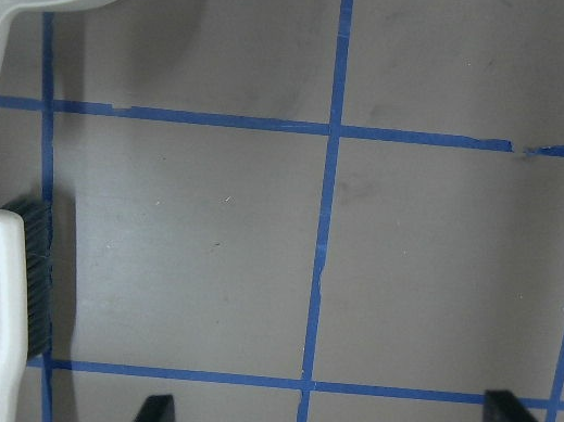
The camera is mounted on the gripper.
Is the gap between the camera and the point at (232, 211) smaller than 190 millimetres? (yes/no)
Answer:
No.
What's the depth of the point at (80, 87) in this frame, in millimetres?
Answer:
430
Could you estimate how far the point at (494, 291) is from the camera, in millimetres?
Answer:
456
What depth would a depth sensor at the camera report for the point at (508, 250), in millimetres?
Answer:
449
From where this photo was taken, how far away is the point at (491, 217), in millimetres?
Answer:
444
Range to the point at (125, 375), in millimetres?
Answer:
477
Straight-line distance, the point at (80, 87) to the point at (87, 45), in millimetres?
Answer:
35
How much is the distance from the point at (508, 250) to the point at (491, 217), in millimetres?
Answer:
34
